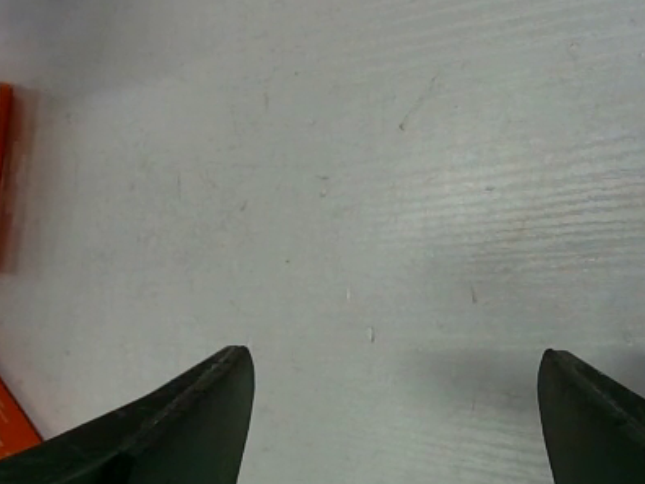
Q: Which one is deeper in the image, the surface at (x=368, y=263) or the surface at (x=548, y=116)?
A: The surface at (x=368, y=263)
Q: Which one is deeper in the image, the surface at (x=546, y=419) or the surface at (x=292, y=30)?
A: The surface at (x=292, y=30)
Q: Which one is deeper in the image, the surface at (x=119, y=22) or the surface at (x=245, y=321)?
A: The surface at (x=119, y=22)
